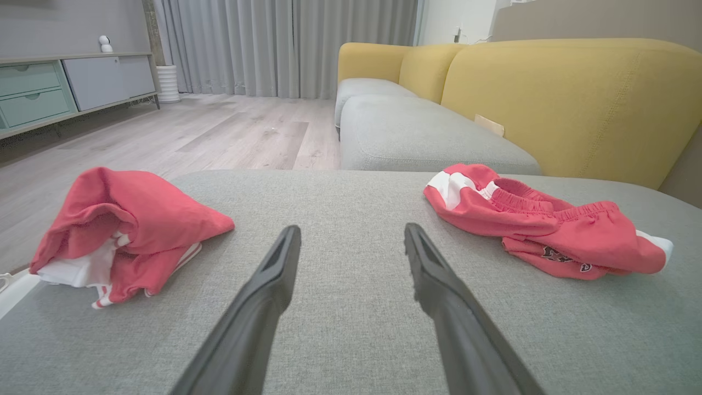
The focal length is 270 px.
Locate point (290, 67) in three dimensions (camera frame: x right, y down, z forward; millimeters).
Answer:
(-787, -1847, 3451)

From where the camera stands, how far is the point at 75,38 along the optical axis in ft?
6.505

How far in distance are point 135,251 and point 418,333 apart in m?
0.255

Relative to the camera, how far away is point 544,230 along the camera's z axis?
0.905 ft

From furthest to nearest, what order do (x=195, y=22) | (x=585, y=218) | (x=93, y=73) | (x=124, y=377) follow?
(x=195, y=22) → (x=93, y=73) → (x=585, y=218) → (x=124, y=377)

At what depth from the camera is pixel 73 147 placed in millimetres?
1585

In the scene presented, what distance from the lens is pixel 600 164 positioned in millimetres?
682

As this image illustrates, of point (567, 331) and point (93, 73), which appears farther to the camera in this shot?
point (93, 73)

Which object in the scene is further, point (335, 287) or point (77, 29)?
point (77, 29)

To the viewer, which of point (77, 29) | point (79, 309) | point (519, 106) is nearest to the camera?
point (79, 309)

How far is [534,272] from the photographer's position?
0.279m

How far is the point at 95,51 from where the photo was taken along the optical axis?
218.2 centimetres

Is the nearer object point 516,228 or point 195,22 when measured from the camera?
point 516,228

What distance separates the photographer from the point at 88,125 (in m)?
2.005

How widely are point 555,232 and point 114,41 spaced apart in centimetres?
358.4

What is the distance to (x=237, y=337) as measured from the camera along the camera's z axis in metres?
0.060

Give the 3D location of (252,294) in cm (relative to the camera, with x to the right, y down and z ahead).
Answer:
(-2.7, 2.3, 7.2)

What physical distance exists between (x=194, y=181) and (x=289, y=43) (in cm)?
354.7

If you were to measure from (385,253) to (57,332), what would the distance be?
0.298m

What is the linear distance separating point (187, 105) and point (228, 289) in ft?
10.733

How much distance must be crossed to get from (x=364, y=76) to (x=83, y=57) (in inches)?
88.11

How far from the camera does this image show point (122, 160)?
143.9 cm

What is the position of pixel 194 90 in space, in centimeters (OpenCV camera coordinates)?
(-209.8, -160.0, 353.7)
